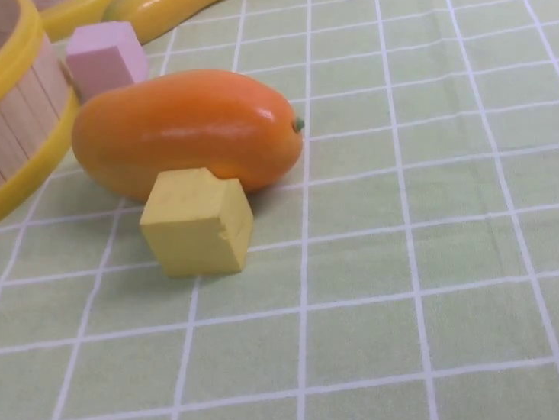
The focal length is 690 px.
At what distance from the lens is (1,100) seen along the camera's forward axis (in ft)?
1.210

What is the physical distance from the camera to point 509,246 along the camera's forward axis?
0.975ft

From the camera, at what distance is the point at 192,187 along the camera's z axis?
12.60 inches

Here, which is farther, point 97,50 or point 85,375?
point 97,50

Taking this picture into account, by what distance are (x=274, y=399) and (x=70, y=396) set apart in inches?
3.40

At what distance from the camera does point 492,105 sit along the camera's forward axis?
36.8 centimetres

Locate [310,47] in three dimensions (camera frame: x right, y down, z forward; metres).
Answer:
(0.020, -0.106, 0.451)

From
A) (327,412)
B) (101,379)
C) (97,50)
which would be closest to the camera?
(327,412)

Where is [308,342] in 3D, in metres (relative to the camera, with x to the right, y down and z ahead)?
(0.012, 0.055, 0.288)

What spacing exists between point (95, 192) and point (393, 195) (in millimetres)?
164

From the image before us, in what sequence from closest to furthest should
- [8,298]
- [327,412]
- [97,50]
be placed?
1. [327,412]
2. [8,298]
3. [97,50]

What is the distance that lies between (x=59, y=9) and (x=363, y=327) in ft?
1.109

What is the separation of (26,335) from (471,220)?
20.7cm

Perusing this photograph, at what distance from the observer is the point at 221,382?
0.934 feet

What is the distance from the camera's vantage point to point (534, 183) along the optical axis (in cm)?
32.0

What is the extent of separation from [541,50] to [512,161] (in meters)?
0.099

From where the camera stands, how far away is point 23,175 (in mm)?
394

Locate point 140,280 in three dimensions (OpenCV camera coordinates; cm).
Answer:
(-6.4, 3.3, 33.7)

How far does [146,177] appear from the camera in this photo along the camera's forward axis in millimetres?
342

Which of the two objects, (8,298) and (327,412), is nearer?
(327,412)

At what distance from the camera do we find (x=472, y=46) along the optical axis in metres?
0.411

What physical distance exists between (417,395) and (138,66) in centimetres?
28.4

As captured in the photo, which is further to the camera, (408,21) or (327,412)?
(408,21)
